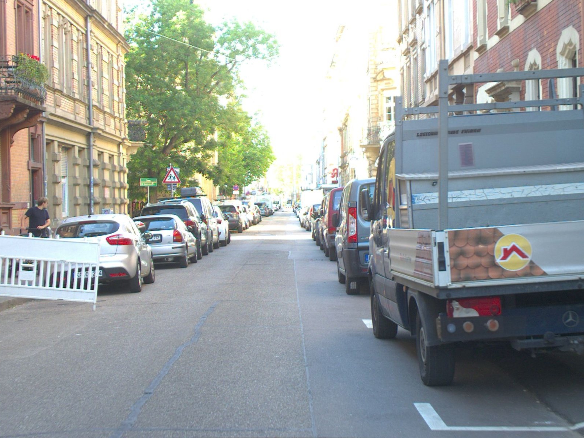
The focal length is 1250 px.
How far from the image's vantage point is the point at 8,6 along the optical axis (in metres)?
31.3

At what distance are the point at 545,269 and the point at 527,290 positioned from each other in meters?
0.20

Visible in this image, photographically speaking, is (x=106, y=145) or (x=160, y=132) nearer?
(x=106, y=145)

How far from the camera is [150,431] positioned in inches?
323

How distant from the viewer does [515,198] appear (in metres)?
10.9

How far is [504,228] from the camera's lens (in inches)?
430

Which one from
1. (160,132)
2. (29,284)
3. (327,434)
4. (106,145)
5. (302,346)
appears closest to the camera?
(327,434)

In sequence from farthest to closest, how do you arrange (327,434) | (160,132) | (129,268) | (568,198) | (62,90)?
(160,132), (62,90), (129,268), (568,198), (327,434)

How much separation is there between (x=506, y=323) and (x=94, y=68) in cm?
3610

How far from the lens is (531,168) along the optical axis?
37.2 ft

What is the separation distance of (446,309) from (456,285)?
0.94 metres

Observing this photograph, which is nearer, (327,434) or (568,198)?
(327,434)

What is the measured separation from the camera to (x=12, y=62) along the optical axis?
28850 mm

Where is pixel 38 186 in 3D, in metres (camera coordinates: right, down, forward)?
(-6.89, -0.88, 33.84)

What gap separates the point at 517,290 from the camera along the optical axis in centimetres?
897

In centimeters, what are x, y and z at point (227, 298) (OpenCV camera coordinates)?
(-101, 122, 1947)

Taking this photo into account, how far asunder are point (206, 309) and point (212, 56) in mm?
49510

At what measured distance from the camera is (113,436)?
8009 millimetres

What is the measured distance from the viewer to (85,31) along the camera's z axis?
41721 mm

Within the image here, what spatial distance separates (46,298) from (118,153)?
26980 mm

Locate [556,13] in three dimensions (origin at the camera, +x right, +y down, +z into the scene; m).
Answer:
(4.96, -3.83, 23.58)

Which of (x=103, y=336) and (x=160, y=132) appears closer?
(x=103, y=336)

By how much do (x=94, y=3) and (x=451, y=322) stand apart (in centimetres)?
3479
